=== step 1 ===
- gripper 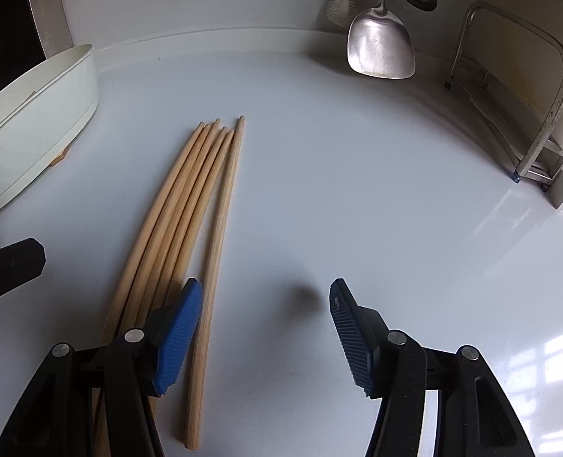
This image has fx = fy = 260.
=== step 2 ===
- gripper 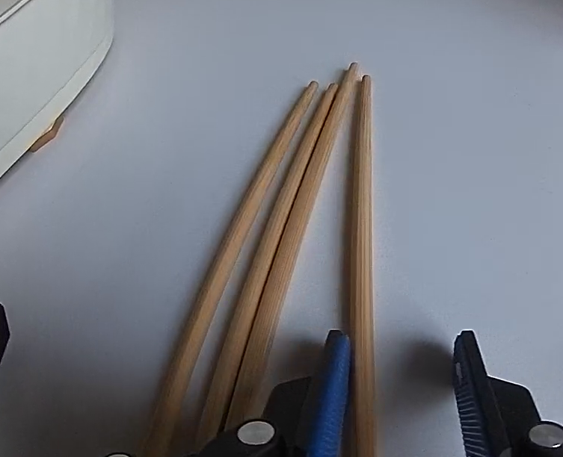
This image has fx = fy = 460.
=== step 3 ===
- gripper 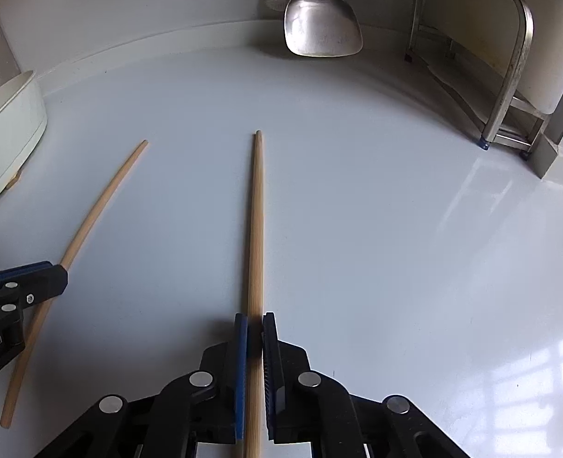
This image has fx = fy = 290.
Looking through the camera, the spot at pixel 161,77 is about 30.3 centimeters away.
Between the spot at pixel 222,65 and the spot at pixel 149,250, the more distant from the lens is the spot at pixel 222,65.
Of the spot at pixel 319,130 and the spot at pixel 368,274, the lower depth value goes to the spot at pixel 368,274.
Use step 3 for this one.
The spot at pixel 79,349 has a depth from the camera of 11.5 centimeters.
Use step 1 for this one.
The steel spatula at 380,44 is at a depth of 25.0 centimeters.
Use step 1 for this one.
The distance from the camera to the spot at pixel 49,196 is 16.5 centimeters.
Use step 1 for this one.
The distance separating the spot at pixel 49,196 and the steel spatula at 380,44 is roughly 39.5 centimeters.
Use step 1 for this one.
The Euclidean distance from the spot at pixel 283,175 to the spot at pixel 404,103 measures 20.1 centimeters.
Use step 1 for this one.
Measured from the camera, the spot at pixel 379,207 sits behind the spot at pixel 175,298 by 4.4 centimeters.
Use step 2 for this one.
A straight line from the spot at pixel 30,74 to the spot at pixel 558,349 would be 25.7 centimeters long.
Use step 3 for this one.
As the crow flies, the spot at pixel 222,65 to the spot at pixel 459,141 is 27.9 centimeters.
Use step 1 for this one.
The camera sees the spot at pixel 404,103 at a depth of 26.2 centimeters.
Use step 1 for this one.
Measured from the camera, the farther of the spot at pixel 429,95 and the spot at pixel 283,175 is the spot at pixel 429,95.
